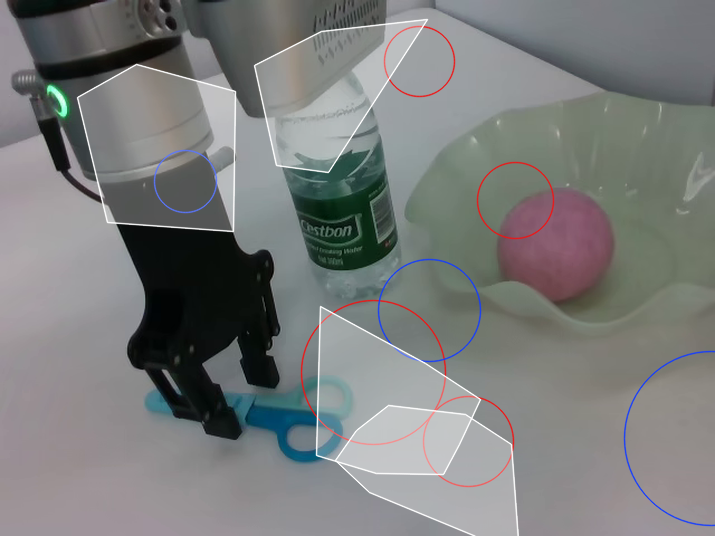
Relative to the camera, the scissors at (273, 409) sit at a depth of 37.1 cm.
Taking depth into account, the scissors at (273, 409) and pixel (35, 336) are 20.0 cm apart.
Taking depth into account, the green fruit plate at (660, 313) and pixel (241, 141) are 42.5 cm apart.
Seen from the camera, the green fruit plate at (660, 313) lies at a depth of 33.9 cm.
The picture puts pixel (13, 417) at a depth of 40.8 cm.
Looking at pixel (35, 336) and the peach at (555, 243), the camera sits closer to the peach at (555, 243).
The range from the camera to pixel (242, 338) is 36.2 cm.
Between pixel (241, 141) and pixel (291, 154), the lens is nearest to pixel (291, 154).
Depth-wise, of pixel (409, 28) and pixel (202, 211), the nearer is pixel (202, 211).
